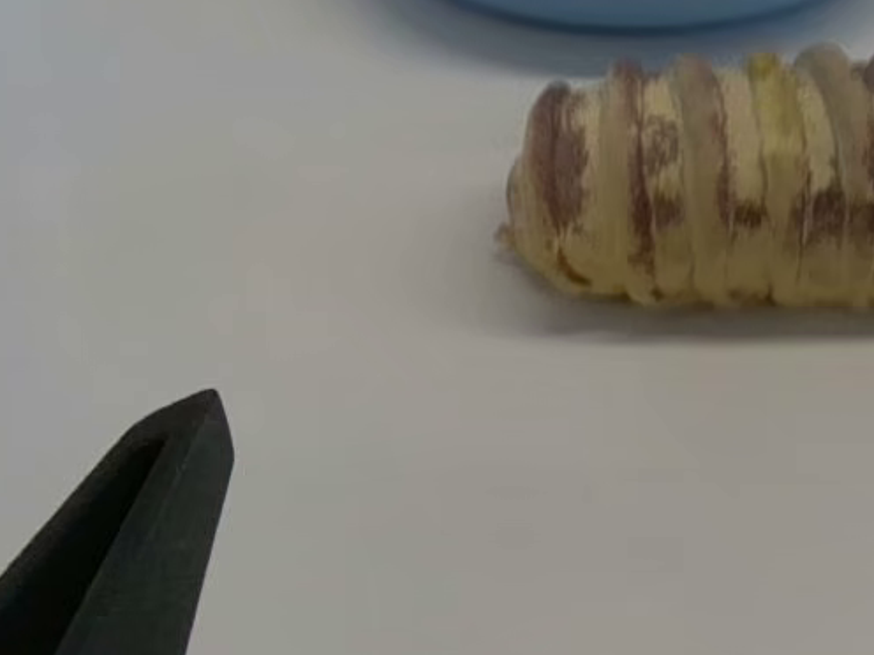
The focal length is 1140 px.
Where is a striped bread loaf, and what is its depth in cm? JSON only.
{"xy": [844, 176], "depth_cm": 23.9}
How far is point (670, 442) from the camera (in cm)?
23.4
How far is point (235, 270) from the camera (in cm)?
27.5
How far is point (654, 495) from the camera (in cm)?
22.4
